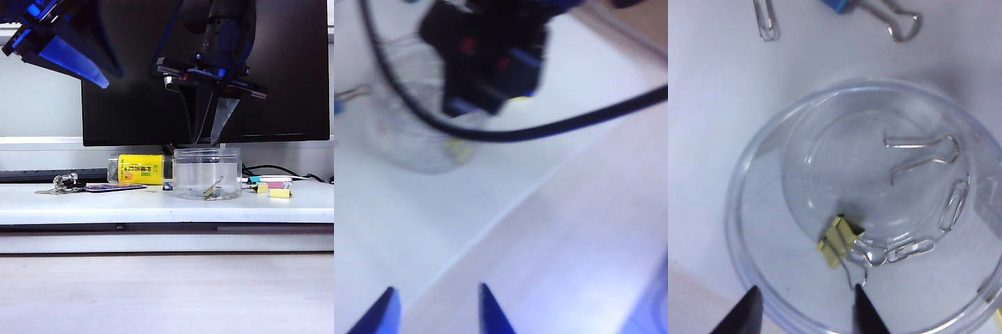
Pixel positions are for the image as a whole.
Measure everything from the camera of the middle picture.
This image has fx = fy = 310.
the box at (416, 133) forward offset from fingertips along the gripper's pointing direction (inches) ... 8.2
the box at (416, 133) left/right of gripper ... left
